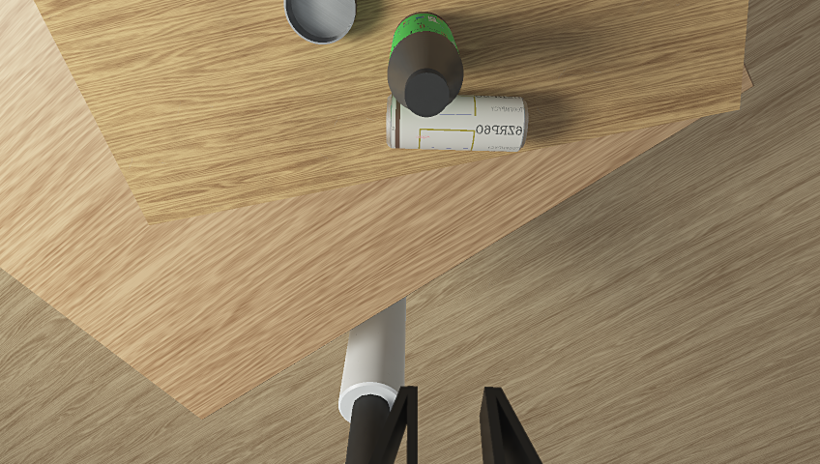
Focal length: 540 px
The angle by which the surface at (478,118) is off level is 28 deg.
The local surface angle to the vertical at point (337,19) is 90 deg.
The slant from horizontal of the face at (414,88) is 0 deg.
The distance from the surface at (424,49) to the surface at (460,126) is 13.2 cm.
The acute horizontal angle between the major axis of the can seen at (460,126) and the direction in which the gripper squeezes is 1 deg.
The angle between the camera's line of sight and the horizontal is 61 deg.
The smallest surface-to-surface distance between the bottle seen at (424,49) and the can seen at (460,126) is 1.3 cm.
